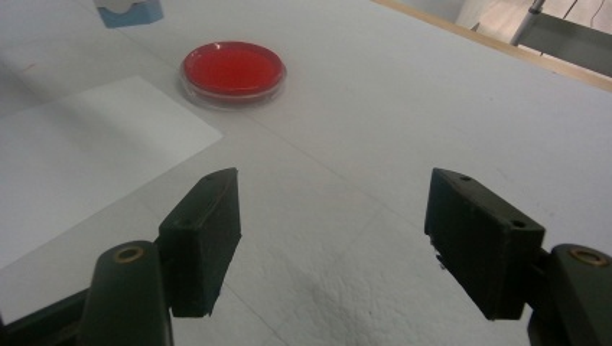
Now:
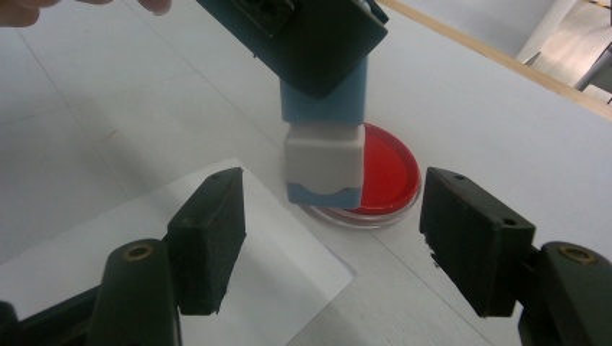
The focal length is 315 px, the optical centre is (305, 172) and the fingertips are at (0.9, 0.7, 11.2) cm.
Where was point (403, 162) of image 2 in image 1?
[268, 59]
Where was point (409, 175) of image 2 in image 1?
[276, 68]
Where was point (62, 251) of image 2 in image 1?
out of view
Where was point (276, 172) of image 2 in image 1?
[170, 82]
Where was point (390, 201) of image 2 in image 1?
[256, 84]
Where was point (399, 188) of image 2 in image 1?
[266, 77]
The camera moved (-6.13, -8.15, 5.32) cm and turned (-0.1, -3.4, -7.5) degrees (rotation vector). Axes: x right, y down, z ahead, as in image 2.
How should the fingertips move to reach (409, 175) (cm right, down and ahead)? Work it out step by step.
Match in image 1: (276, 68)
Lens distortion: small
With the camera's turn undone = (276, 68) rotated by (0.1, 3.4, 7.5) degrees = (309, 66)
Disparity in y = 66 − 175 = -109 px
Pixels from centre = 66 − 172 = -106 px
Depth = (focal length × move down − pixels from centre × move ahead) ÷ disparity = (315 × (-8.15) − (-106) × 5.32) ÷ (-109) = (-2567.25 − (-563.92)) ÷ (-109) = -2003.33 ÷ (-109) = 18.4 cm
Right of the camera = (x − centre x) × depth ÷ focal length = (409 − 305) × 18.4 ÷ 315 = 6.1 cm
Down from the camera = (y − centre y) × depth ÷ focal length = (175 − 172) × 18.4 ÷ 315 = 0.2 cm
Offset = (right, down, depth) − fingertips = (6.1, 0.2, 18.4) − (0.9, 0.7, 11.2) = (5.2, -0.5, 7.2) cm
Between the fingers? no
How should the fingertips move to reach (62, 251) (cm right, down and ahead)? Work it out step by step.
Match in image 1: out of view, so can't triangulate
Depth by eye ≈ 14.0 cm
Right of the camera = (x − centre x) × depth ÷ focal length = (62 − 305) × 14.0 ÷ 315 = -10.8 cm
Down from the camera = (y − centre y) × depth ÷ focal length = (251 − 172) × 14.0 ÷ 315 = 3.5 cm
Offset = (right, down, depth) − fingertips = (-10.8, 3.5, 14.0) − (0.9, 0.7, 11.2) = (-11.7, 2.8, 2.8) cm
Between the fingers? no
